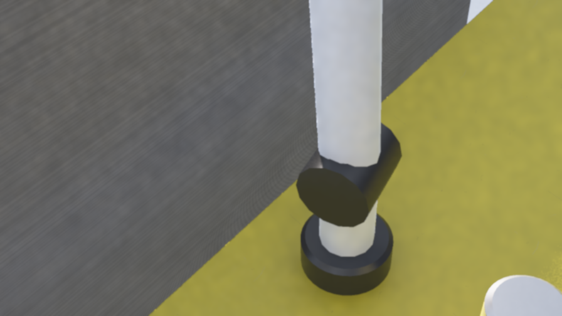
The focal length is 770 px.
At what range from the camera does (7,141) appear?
613 millimetres

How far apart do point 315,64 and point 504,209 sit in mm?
286

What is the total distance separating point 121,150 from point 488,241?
348mm

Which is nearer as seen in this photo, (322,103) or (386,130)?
(322,103)

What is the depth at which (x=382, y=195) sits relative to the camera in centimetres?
71.3

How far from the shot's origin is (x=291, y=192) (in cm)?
71.9

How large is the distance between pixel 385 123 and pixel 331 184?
248mm

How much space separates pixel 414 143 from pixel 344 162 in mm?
233

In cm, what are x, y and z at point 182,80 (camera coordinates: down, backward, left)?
(-7.6, -75.5, 9.7)

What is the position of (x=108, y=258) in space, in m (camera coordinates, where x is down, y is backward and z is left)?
(0.103, -0.789, 0.177)

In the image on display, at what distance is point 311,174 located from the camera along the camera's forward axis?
0.56m

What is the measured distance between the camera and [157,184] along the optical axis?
0.80 meters

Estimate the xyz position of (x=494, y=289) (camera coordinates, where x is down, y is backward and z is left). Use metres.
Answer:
(0.082, -0.474, -0.132)

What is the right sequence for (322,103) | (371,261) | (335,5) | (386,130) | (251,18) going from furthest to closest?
(251,18) → (371,261) → (386,130) → (322,103) → (335,5)

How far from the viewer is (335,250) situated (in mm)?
618

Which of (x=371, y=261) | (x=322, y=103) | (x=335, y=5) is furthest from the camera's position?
(x=371, y=261)

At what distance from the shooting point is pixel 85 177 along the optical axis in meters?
0.71

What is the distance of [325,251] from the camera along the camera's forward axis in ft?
2.05

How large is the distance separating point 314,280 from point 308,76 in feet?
1.22

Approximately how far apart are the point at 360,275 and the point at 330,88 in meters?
0.18

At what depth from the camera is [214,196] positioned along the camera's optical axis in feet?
2.95

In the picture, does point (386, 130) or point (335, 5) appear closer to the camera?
point (335, 5)
